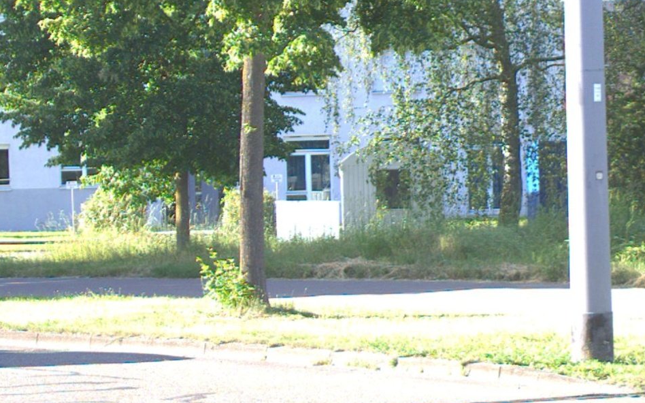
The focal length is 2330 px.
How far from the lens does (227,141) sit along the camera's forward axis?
38771 millimetres

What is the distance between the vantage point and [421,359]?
19607 mm

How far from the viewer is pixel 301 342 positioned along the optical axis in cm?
2137

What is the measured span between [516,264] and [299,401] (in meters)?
15.5

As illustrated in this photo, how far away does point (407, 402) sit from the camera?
16456 mm

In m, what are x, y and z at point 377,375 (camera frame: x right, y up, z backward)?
(0.44, -1.39, -18.83)

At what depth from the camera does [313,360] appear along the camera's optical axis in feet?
68.0

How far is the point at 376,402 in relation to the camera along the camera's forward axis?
16.5 metres

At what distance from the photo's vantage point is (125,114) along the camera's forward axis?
1653 inches

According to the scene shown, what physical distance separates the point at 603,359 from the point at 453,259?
14.4 metres

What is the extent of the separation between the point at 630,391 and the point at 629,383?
0.35 meters

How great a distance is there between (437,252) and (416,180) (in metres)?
14.7

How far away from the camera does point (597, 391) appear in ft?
55.7

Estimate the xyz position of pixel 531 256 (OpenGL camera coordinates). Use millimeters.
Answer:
(2890, -764, -32234)

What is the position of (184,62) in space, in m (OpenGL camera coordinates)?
(-2.36, 2.35, -39.83)

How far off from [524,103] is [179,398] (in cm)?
2645

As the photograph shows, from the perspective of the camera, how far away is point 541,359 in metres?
18.8
